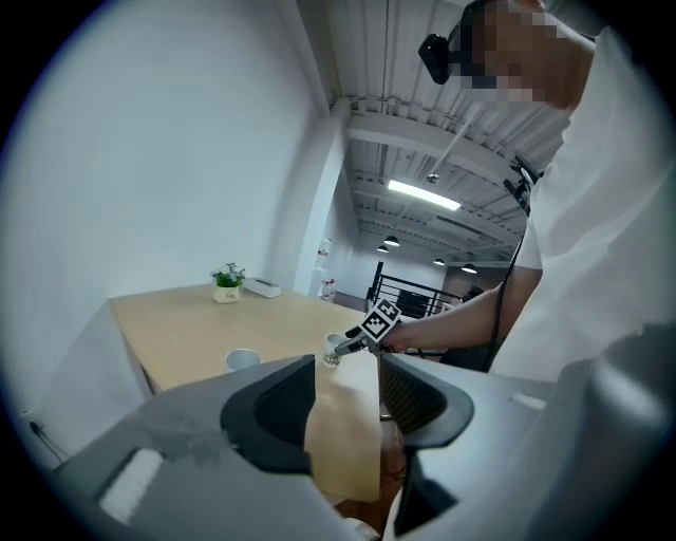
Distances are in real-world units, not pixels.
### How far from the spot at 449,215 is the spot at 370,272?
Around 254 cm.

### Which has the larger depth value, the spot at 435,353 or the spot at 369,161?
The spot at 369,161.

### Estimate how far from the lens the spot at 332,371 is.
Around 44 cm.

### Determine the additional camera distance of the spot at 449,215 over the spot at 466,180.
Around 114 cm.

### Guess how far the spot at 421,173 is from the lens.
Around 235 cm.

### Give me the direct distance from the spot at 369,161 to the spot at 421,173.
Around 96 cm.

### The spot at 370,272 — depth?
Around 456 cm.

